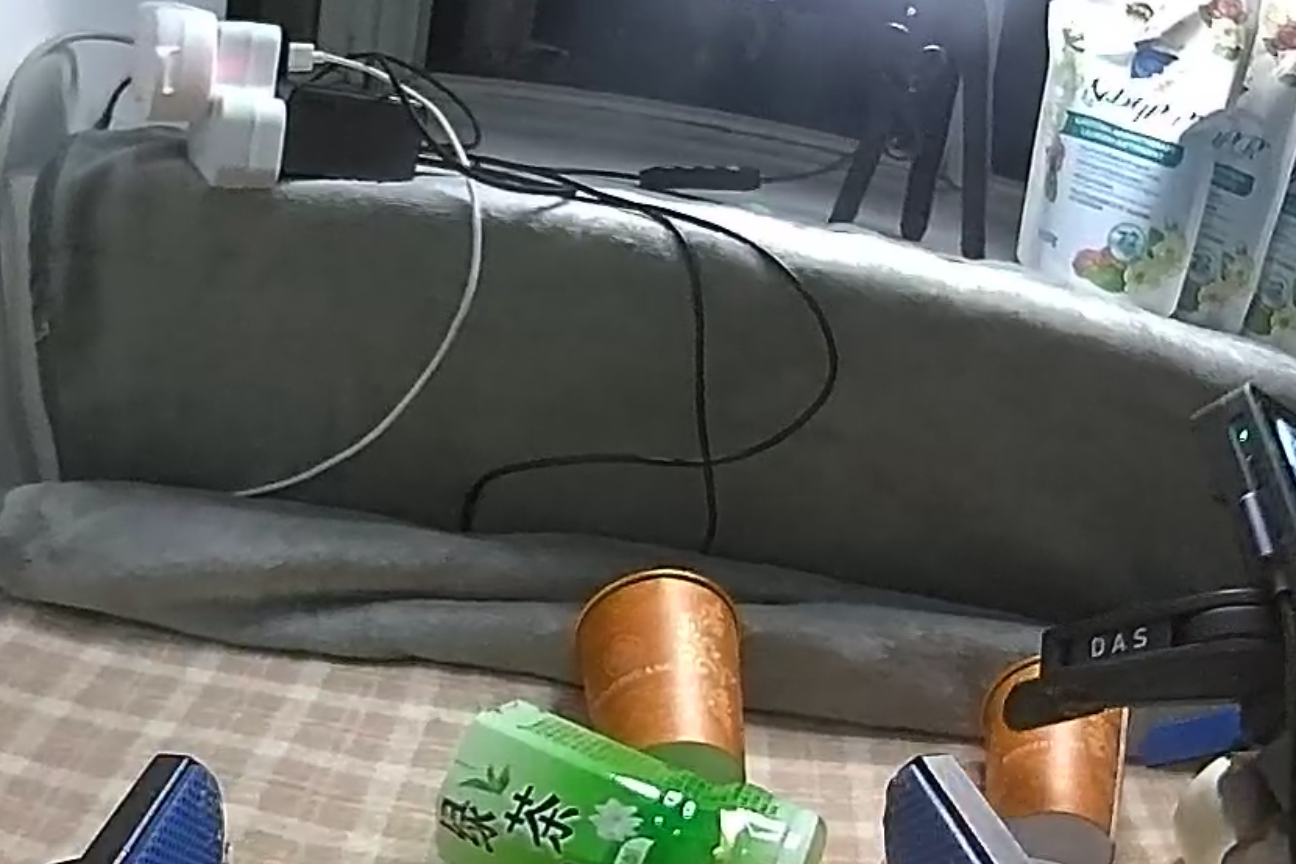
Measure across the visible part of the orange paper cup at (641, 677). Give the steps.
True size ≈ 6.3 cm
Endpoints: (582, 681), (739, 673)
Apparent size = √((739 - 582)² + (681 - 673)²) = 157 px
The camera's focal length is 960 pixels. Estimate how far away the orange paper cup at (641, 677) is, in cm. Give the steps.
Distance = focal length · true size / apparent size = 960 · 6.3 / 157 = 38.5 cm
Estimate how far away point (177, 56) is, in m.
0.360
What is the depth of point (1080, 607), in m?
0.448
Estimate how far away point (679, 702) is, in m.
0.348
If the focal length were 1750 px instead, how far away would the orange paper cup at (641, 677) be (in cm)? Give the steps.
Distance = focal length · true size / apparent size = 1750 · 6.3 / 157 = 70.2 cm
